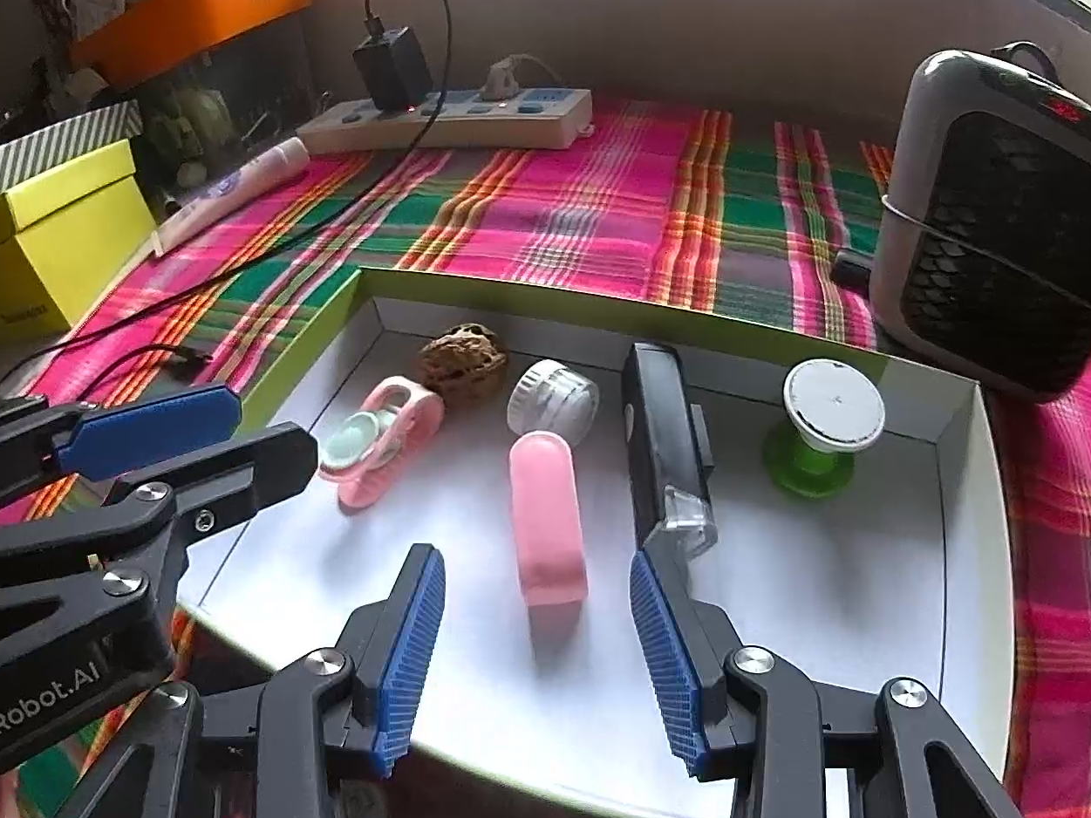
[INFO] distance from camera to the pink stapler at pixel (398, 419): 17 cm
